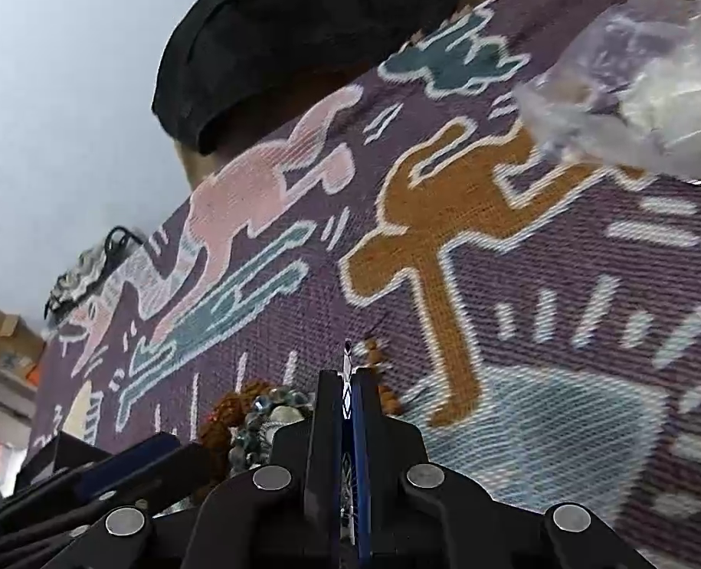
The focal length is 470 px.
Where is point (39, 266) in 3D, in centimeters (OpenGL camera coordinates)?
(-151.0, 7.1, -193.8)

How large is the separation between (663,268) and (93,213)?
2067 millimetres

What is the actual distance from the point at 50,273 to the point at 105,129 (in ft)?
2.844

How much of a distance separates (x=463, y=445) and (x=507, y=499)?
1.18 inches

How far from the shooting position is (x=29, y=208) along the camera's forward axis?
171.8 cm

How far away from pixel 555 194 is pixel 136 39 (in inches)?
64.00

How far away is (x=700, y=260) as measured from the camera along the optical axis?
0.470ft

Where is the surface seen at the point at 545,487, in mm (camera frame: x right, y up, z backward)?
(67, -70, -142)

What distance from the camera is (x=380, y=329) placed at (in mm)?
234

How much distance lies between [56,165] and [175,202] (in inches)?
21.38

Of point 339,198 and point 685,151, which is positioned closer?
point 685,151

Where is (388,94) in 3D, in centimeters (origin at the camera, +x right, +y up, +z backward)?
(3.1, 14.9, -35.0)

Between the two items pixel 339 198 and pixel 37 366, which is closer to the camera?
pixel 339 198

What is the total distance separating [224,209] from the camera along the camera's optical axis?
0.421 m

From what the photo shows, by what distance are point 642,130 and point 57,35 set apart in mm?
1802

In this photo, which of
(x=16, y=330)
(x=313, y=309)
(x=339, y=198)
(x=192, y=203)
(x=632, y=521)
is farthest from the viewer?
(x=16, y=330)

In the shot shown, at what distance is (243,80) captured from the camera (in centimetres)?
52.6

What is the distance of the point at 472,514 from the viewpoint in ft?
0.227

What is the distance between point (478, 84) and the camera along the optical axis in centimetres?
29.6

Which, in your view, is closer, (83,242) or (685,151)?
(685,151)

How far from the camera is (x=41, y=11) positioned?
3.884ft

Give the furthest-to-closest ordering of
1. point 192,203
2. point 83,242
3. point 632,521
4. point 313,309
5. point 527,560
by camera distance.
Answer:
point 83,242 > point 192,203 > point 313,309 > point 632,521 > point 527,560

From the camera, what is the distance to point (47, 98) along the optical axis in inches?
55.62
